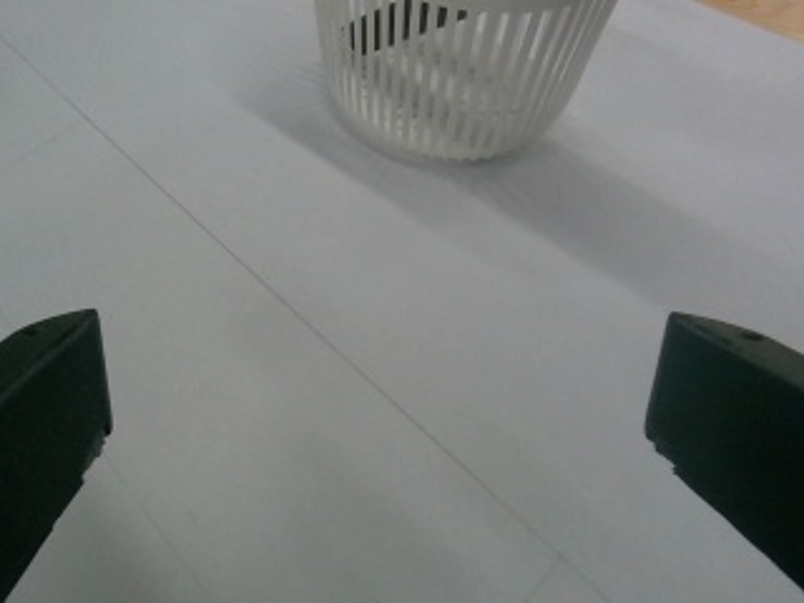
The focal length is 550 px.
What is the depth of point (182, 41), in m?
0.329
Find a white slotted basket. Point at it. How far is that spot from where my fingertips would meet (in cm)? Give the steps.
Where the fingertips would meet: pixel (368, 332), depth ≈ 11.2 cm
White slotted basket: pixel (453, 71), depth ≈ 21.8 cm
Ahead = object depth − fingertip depth = 21.8 − 11.2 = 10.6 cm
Right of the fingertips ≈ 4.2 cm
Down from the fingertips ≈ -9.8 cm
Distance = √(ahead² + right² + down²) = √(10.6² + 4.2² + (-9.8)²) = 15.0 cm
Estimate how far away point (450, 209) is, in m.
0.251
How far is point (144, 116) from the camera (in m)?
0.297
